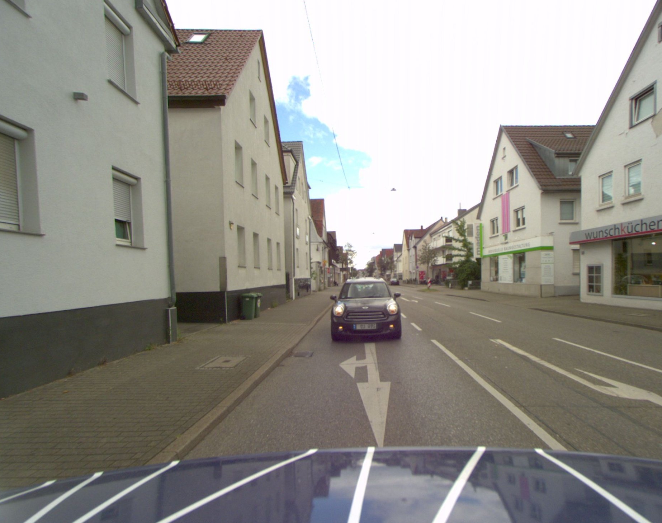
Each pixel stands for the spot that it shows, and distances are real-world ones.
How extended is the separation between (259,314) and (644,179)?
16.0 m

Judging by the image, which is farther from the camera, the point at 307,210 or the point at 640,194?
the point at 307,210

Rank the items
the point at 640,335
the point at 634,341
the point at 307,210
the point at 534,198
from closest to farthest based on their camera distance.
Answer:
1. the point at 634,341
2. the point at 640,335
3. the point at 534,198
4. the point at 307,210

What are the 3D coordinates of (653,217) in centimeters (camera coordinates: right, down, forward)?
(1181, -162, 1065)

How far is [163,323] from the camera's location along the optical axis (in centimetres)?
779

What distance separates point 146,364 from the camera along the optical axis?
6.53 m

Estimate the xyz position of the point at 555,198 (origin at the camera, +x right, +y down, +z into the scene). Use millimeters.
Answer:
(13812, -3887, 18694)

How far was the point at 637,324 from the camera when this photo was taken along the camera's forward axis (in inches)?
345

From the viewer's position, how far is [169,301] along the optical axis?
792 cm

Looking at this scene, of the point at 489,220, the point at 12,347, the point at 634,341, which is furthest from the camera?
the point at 489,220

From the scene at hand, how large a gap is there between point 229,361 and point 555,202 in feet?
67.6

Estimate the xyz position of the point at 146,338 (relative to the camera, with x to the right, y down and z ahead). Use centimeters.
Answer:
(-375, 163, 722)

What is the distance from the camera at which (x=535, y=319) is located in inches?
424

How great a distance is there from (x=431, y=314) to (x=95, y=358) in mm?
10602

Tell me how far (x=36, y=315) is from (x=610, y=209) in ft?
61.6

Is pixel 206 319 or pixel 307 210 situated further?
pixel 307 210

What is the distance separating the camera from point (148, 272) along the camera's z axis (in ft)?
24.3

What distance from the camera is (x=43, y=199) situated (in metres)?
5.23

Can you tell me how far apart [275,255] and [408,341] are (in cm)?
1100

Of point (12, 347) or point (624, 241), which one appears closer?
point (12, 347)

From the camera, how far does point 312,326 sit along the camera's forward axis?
11191 millimetres

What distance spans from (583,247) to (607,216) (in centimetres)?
201

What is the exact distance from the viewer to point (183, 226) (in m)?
11.3
